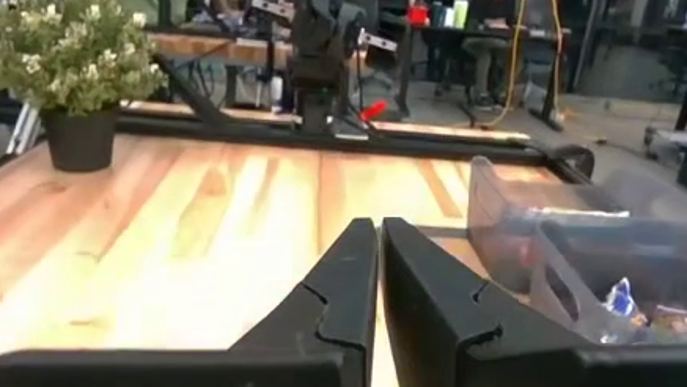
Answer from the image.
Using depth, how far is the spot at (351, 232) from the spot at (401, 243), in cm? 1.0cm
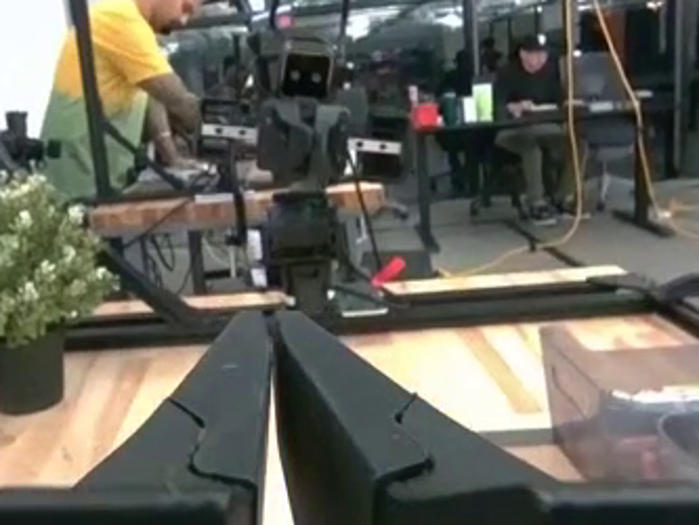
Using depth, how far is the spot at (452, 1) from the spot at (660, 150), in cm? 167.3cm
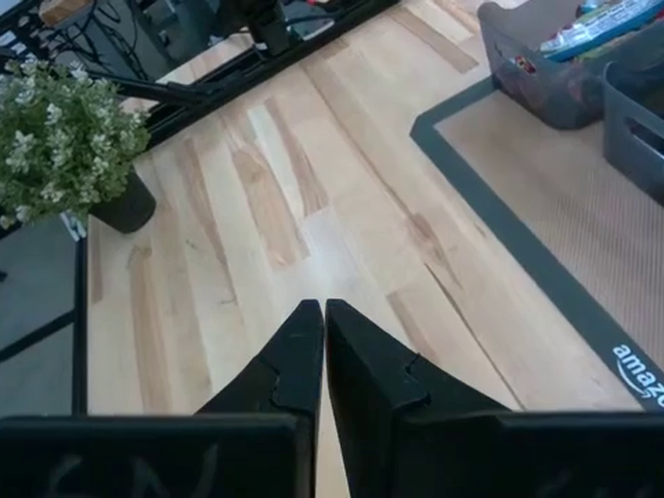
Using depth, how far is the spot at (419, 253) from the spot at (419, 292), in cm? 3.9cm
